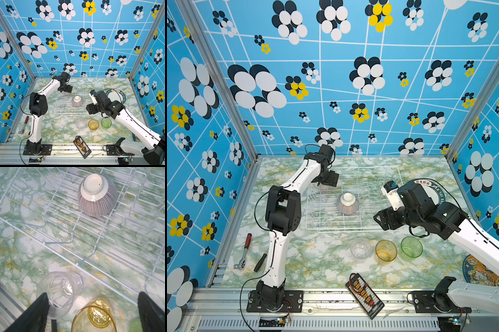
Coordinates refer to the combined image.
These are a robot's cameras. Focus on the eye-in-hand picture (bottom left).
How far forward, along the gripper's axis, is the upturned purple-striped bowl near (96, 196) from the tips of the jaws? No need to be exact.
Roughly 8 inches ahead of the tips.
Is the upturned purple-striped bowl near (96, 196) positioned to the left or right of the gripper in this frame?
The upturned purple-striped bowl near (96, 196)? right.
